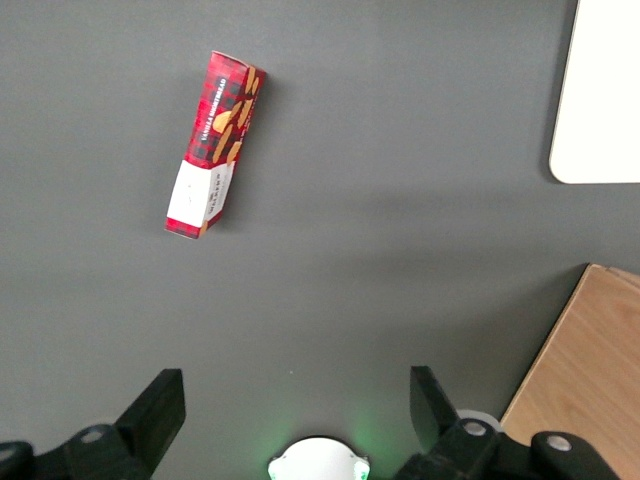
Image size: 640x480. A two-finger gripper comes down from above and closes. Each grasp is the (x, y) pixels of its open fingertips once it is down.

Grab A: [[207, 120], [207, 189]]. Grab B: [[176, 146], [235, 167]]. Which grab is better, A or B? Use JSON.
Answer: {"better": "B", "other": "too_narrow"}

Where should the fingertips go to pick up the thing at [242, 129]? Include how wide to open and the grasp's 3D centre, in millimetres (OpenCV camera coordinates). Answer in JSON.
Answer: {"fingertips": [[177, 144], [240, 151]], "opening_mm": 76, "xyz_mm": [-136, -116, 463]}

